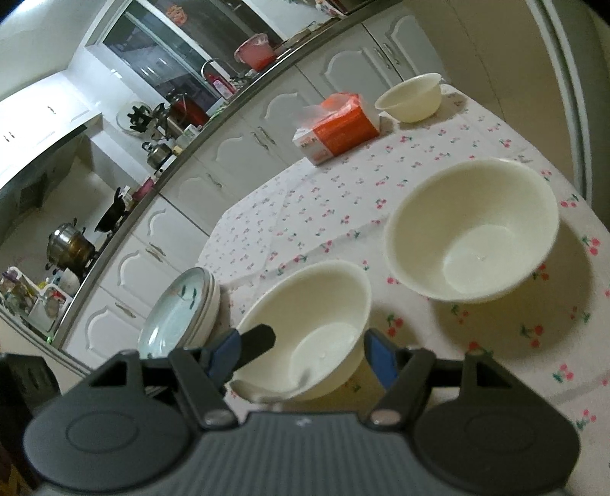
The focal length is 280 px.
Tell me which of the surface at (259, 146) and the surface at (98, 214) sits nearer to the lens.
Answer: the surface at (259, 146)
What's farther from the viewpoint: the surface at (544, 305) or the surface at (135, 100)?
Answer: the surface at (135, 100)
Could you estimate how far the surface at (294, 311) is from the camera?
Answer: 19.5 centimeters
